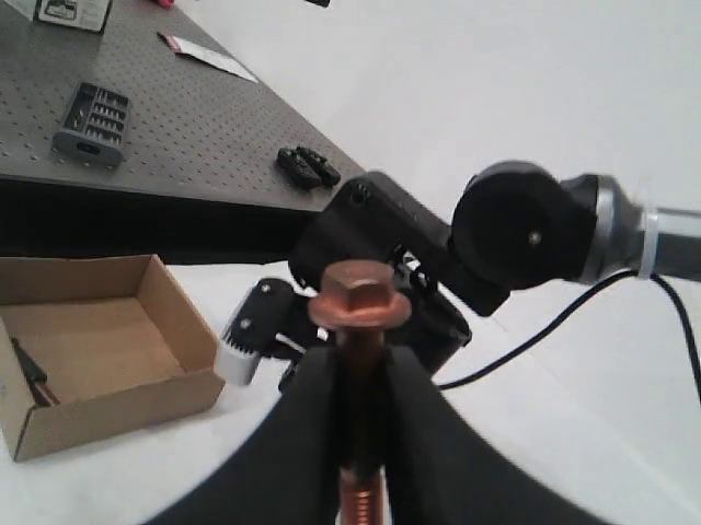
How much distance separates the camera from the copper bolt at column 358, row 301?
Approximately 9.8 cm.
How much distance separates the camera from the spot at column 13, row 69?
Approximately 68.2 cm.
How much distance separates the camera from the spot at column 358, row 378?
Approximately 10.2 cm.
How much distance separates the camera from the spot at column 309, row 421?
Approximately 8.5 cm.
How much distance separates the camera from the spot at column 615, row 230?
Approximately 25.7 cm.
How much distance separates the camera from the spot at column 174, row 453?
Approximately 39.8 cm.
